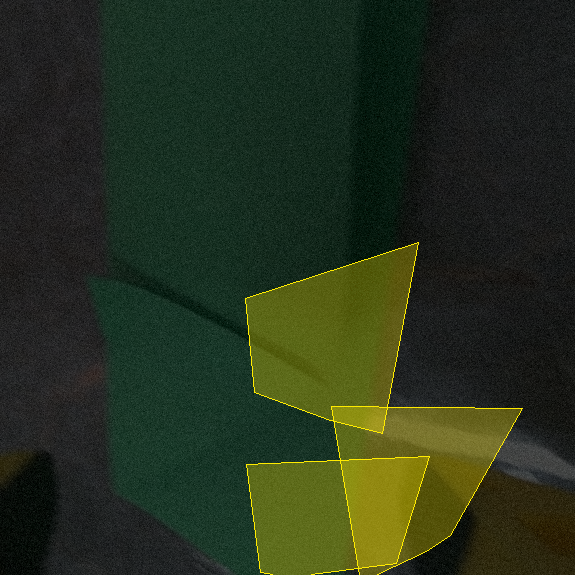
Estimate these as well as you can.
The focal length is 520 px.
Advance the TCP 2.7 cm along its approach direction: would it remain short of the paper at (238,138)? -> Yep
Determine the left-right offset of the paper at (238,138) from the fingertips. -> Right by 0.2 cm
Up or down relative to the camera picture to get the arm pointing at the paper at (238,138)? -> Up
